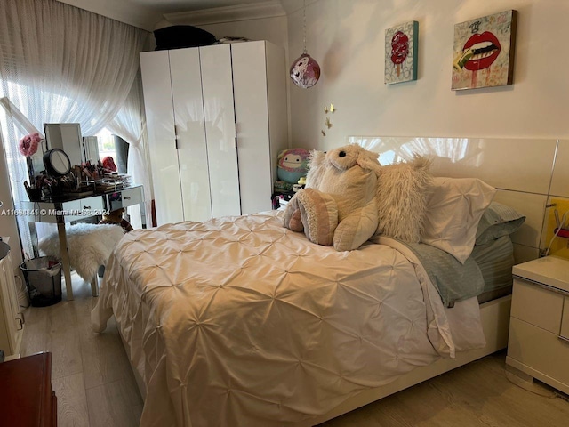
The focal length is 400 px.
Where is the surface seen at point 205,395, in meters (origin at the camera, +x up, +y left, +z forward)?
(-0.63, 0.27, 1.40)

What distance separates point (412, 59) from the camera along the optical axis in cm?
270

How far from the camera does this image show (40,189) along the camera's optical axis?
3164mm

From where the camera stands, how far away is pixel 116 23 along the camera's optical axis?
3.91 meters

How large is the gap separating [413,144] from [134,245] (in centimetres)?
191

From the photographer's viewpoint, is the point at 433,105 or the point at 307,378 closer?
the point at 307,378

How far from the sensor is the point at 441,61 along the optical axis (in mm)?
2561

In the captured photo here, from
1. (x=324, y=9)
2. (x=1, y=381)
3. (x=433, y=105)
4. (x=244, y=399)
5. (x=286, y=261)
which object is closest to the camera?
(x=1, y=381)

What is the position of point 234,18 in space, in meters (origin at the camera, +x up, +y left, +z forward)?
(2.01, 0.52, 4.15)

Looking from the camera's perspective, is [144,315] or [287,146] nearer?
[144,315]

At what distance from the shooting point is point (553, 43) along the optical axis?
6.57ft

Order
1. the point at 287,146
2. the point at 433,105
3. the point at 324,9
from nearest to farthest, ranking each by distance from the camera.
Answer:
the point at 433,105 → the point at 324,9 → the point at 287,146

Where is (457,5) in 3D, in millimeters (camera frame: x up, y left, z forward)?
(1241, -1033, 2410)

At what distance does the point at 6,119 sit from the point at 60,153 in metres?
0.44

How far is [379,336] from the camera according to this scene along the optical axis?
172 centimetres

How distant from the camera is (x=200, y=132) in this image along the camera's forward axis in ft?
13.1

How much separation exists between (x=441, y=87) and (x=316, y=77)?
1267 mm

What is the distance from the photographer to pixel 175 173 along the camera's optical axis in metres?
4.16

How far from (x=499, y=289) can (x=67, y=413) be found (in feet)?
7.43

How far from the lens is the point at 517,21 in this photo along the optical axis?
6.98 ft

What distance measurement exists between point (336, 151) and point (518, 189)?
102 cm

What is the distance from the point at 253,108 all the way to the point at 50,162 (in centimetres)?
181

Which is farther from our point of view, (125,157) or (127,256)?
(125,157)
